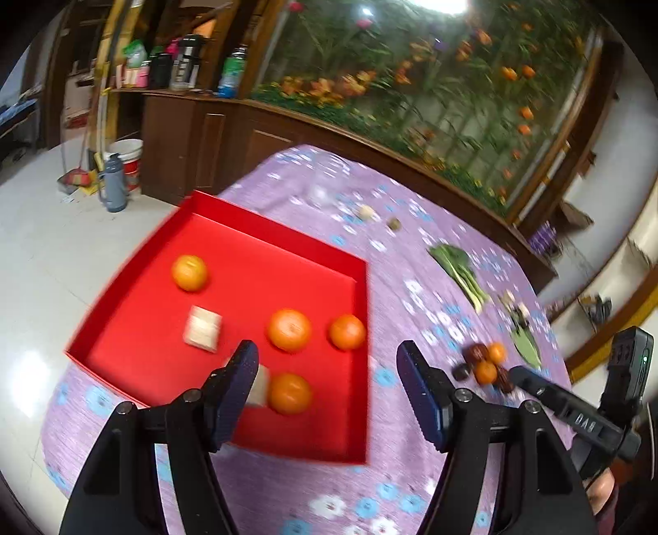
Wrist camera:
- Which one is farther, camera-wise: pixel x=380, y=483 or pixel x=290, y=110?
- Pixel x=290, y=110.
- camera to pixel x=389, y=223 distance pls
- ~488 millimeters.
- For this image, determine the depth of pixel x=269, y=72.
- ~1036 millimeters.
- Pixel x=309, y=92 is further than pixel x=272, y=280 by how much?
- ~810 millimeters.
